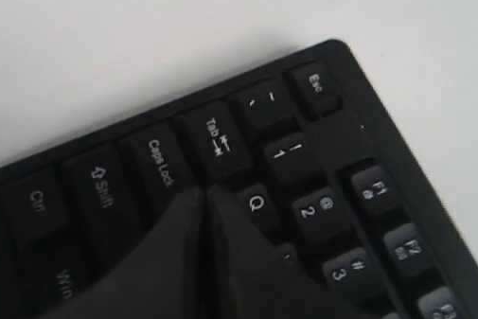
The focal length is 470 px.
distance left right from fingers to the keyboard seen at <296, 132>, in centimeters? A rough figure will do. 3 cm to the right.
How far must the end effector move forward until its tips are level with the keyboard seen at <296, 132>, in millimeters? 37 mm.
